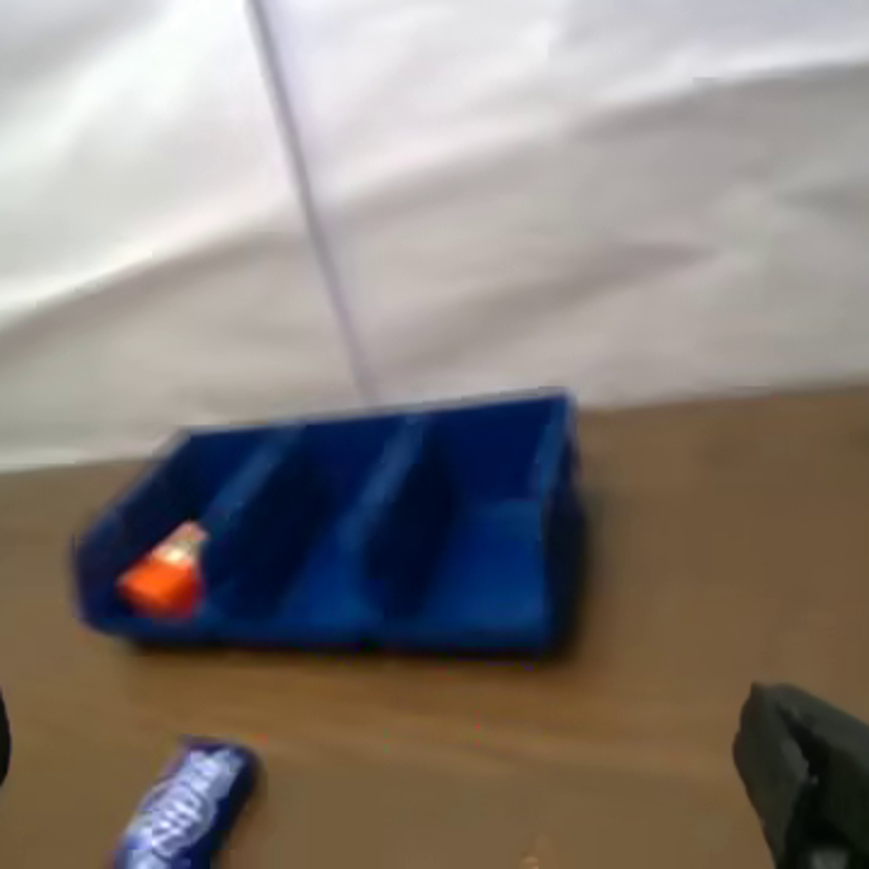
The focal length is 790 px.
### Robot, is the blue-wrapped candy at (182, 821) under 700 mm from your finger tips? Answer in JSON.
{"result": true}

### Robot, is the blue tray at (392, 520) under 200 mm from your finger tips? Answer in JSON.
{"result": false}

